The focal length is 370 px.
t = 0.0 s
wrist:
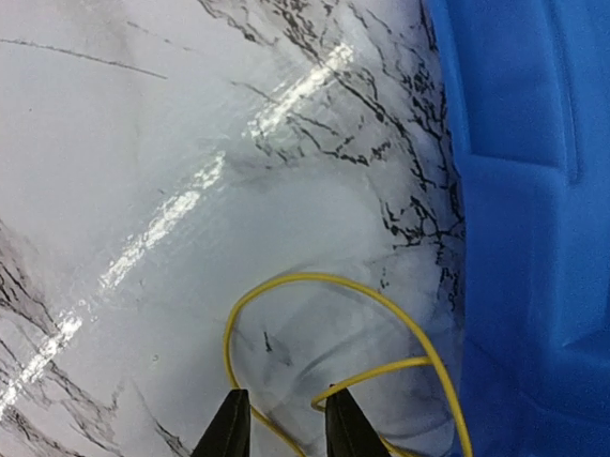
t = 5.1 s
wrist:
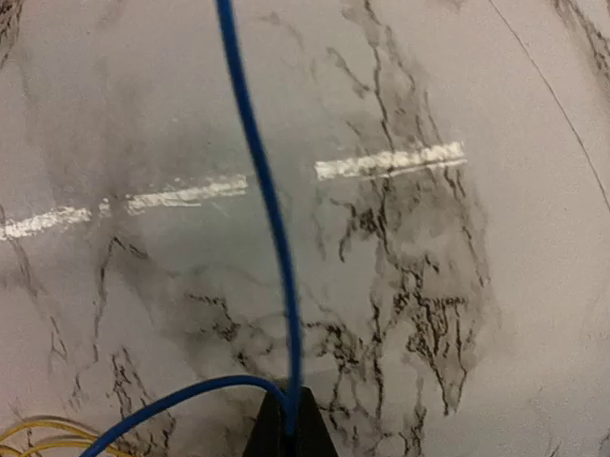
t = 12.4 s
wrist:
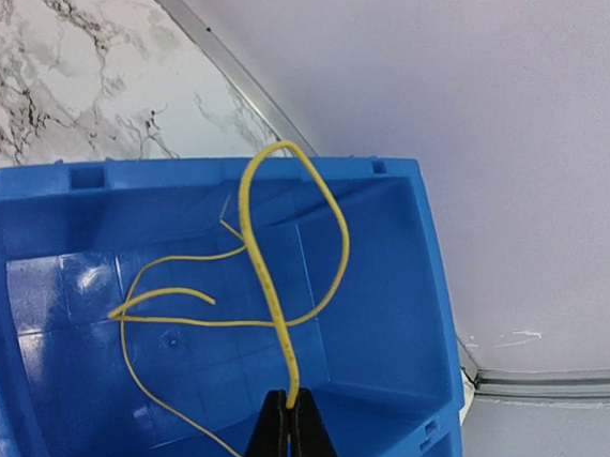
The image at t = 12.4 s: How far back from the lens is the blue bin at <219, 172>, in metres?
0.129
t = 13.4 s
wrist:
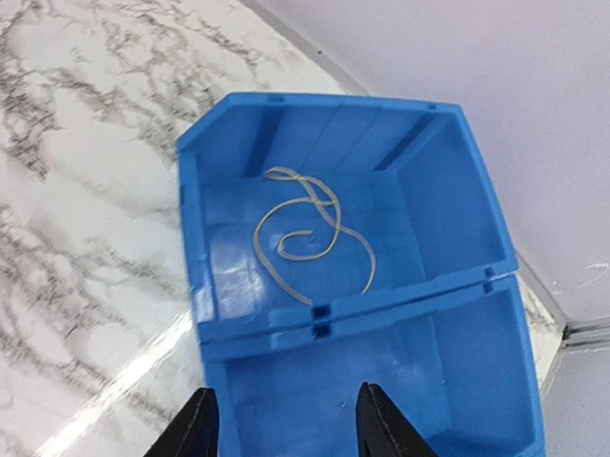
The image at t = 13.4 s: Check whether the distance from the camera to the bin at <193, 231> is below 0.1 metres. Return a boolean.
False
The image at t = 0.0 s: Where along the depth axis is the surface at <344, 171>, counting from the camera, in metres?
0.097
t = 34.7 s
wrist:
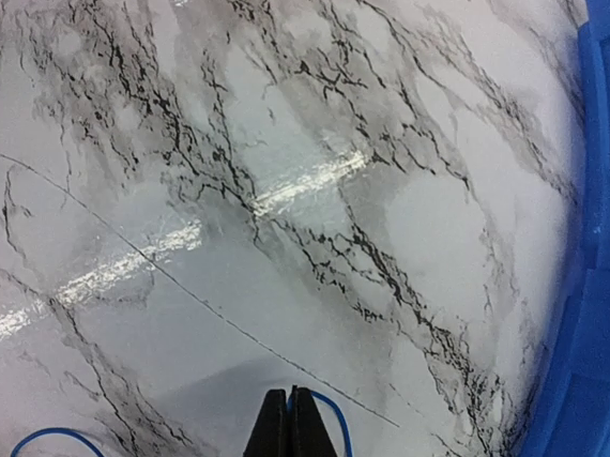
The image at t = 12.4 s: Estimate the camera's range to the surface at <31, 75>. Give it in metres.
0.183
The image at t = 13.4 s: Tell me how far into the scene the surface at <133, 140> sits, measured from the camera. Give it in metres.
0.316
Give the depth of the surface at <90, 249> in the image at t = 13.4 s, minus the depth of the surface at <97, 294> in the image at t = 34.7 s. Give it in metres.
0.165
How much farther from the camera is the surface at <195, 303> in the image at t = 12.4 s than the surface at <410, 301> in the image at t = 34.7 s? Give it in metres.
0.088
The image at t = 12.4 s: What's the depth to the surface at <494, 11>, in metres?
0.171
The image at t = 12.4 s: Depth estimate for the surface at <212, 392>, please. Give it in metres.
0.215
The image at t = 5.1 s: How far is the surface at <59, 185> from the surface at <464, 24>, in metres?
0.125
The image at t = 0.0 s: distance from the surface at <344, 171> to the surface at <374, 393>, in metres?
0.070
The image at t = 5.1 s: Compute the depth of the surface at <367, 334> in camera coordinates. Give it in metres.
0.096
